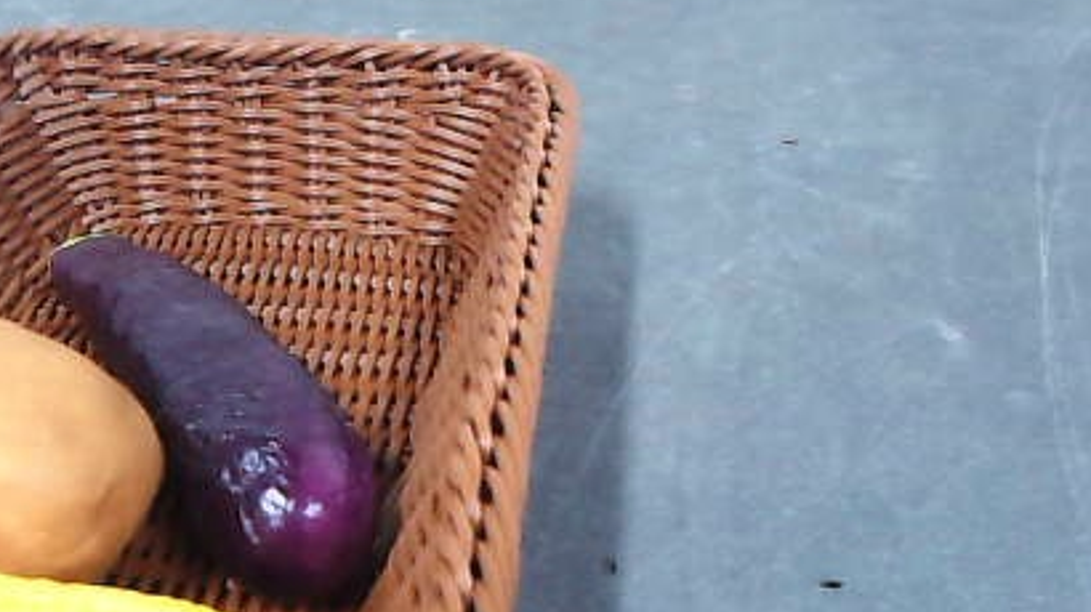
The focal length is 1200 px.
- Report the depth value at the wicker basket. Round it. Write numbers in words.
- thirty-eight centimetres
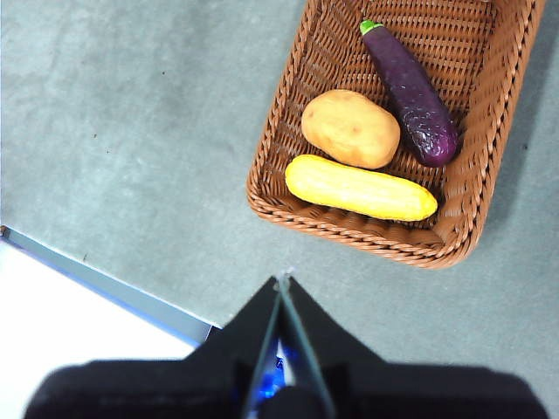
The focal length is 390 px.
- Report the depth value at the wicker basket. Round it. Write numbers in words.
- thirty-six centimetres
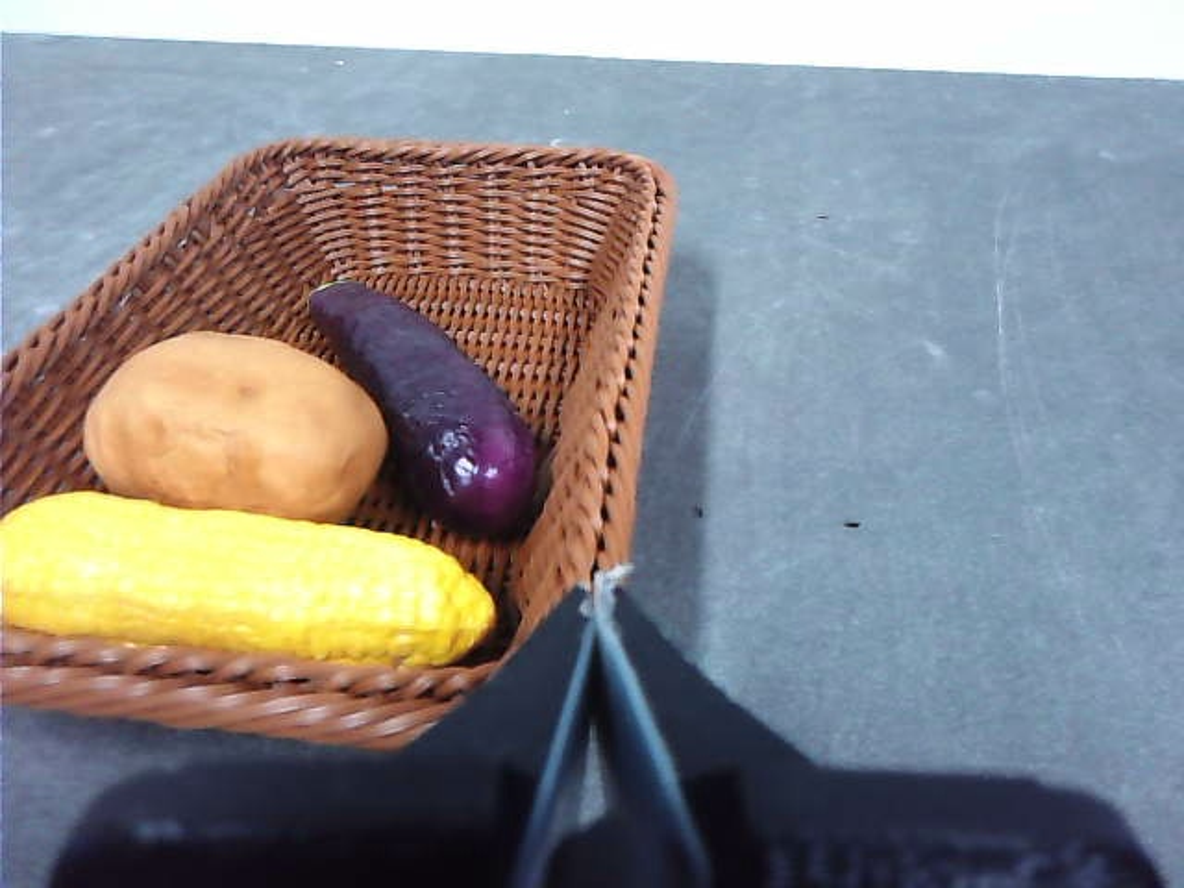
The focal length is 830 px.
- Report the depth value at the eggplant. Round it. Write numbers in words.
- twenty-four centimetres
